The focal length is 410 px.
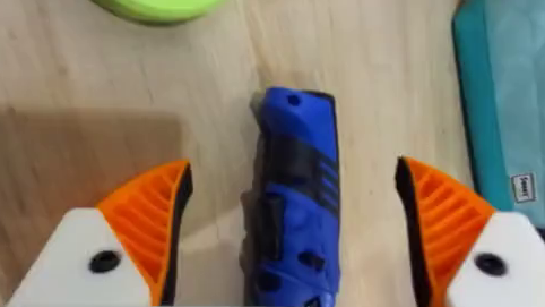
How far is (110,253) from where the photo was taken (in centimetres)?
15.3

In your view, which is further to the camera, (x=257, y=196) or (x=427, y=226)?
(x=257, y=196)

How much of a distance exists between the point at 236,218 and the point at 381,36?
0.525ft

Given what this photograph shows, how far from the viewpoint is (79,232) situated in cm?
16.1

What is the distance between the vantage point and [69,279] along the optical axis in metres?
0.141

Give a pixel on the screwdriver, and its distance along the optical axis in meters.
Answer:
(292,196), 0.211 meters

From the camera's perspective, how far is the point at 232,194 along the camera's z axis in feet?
0.749

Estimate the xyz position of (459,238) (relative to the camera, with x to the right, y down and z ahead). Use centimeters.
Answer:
(7.2, 3.3, 15.7)

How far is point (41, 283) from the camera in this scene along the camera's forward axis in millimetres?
140

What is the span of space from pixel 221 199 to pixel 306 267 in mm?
58

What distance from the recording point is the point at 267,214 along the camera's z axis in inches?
8.38

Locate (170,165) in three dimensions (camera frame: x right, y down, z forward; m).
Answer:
(-0.047, 0.006, 0.194)

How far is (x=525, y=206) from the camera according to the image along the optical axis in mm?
375

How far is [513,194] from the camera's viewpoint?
37.1 cm

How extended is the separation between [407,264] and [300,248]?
0.163m

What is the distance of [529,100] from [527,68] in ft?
0.087

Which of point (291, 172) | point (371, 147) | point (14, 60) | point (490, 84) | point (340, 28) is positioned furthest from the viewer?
point (490, 84)

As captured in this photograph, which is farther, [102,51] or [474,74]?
[474,74]
